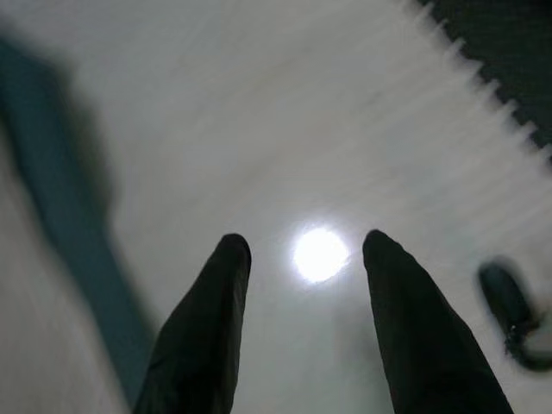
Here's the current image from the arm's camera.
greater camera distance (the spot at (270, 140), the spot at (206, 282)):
The spot at (270, 140)
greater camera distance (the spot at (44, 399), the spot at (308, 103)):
The spot at (308, 103)
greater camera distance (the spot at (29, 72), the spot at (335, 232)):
The spot at (29, 72)
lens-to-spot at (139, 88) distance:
87 cm
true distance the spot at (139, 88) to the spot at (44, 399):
70 cm
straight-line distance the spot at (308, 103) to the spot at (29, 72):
63 cm
